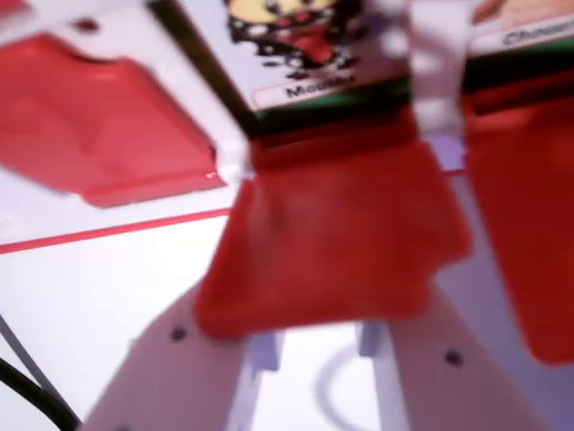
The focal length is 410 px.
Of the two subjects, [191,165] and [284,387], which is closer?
[191,165]

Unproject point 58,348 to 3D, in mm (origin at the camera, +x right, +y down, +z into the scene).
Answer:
(-65, 38, 121)

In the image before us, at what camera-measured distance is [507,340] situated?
0.10 m

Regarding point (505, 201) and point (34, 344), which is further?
point (34, 344)

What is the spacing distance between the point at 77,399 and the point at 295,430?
66 millimetres

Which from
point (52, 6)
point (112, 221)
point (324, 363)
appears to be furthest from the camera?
point (324, 363)

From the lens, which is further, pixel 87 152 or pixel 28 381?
pixel 28 381

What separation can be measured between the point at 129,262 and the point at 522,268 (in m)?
0.09

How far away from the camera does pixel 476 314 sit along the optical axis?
0.312 feet

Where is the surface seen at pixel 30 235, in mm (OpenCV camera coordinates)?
(-54, 4, 87)

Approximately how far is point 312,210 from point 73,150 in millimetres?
34

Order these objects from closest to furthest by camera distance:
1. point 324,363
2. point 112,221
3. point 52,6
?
point 52,6 < point 112,221 < point 324,363

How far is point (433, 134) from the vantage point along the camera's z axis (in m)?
0.06

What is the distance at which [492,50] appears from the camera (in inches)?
2.10

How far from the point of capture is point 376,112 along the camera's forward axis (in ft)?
0.21

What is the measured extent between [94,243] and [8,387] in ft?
0.22

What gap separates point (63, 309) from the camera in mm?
114

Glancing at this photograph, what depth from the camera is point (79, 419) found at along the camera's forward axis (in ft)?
0.44

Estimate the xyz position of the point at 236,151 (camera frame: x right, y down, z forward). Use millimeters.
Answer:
(-8, -10, 63)

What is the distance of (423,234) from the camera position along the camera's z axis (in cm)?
5.1

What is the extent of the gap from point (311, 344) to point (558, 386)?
58mm

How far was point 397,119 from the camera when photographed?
0.06 metres
